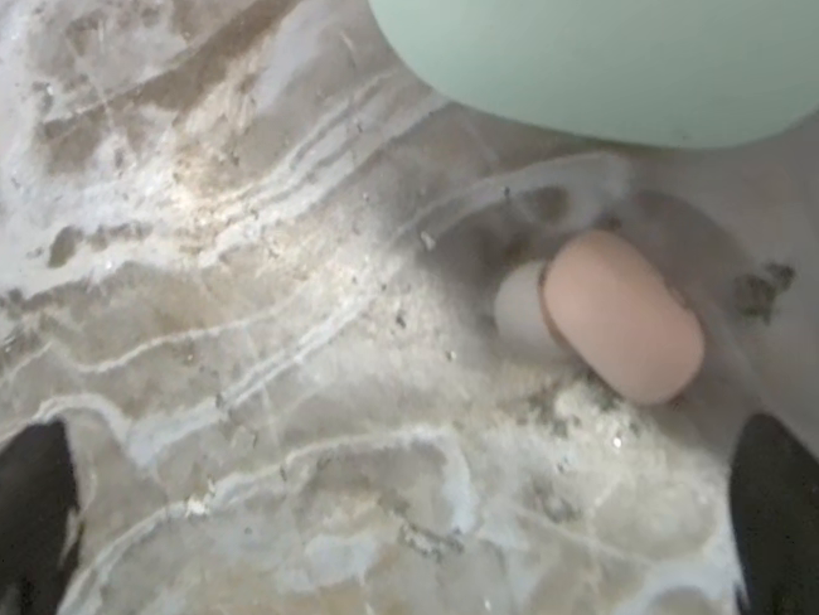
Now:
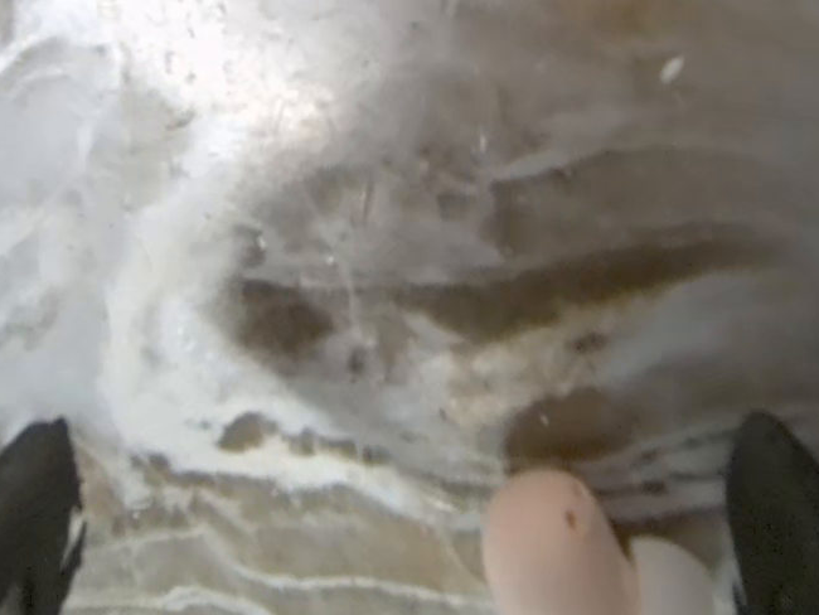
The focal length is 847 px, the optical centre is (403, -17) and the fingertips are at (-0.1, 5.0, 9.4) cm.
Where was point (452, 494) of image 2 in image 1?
[194, 239]
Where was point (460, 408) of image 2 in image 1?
[185, 167]
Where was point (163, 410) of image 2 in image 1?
[12, 250]
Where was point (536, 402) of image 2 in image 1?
[227, 143]
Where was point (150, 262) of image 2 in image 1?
out of view
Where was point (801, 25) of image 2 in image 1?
out of view
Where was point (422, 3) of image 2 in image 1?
out of view
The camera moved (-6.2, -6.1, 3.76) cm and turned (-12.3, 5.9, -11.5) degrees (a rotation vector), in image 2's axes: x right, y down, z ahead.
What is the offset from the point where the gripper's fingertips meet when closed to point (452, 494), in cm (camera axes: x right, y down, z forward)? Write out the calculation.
Match in image 1: (194, 239)
Lens distortion: small
Corrected for the turn = (194, 239) rotated by (12.3, -5.9, 11.5) degrees = (79, 1)
Shift in y = 1 - 494 = -493 px
Pixels from centre = 1 - (-17) = 18 px
Depth = (focal length * move down - pixels from centre * move ahead) / shift = (847 * (-6.1) - 18 * 3.76) / (-493) = (-5166.7 - 67.68) / (-493) = -5234.38 / (-493) = 10.6 cm
Right of the camera ~ 0.6 cm
Down from the camera ~ 6.0 cm
From the fingertips = (right, down, depth) - fingertips = (0.6, 6.0, 10.6) - (-0.1, 5.0, 9.4) = (0.7, 1.0, 1.2) cm
Is that point where the fingertips would close? maybe
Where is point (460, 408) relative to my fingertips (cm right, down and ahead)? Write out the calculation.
Match in image 1: (185, 167)
Lens distortion: small
Corrected for the turn = (185, 167) rotated by (12.3, -5.9, 11.5) degrees = (79, -70)
Shift in y = -70 - 408 = -478 px
Pixels from centre = -70 - (-17) = -53 px
Depth = (focal length * move down - pixels from centre * move ahead) / shift = (847 * (-6.1) - (-53) * 3.76) / (-478) = (-5166.7 - (-199.28)) / (-478) = -4967.42 / (-478) = 10.4 cm
Right of the camera ~ 0.7 cm
Down from the camera ~ 4.9 cm
From the fingertips = (right, down, depth) - fingertips = (0.7, 4.9, 10.4) - (-0.1, 5.0, 9.4) = (0.8, -0.1, 1.0) cm
Is that point where the fingertips would close? maybe
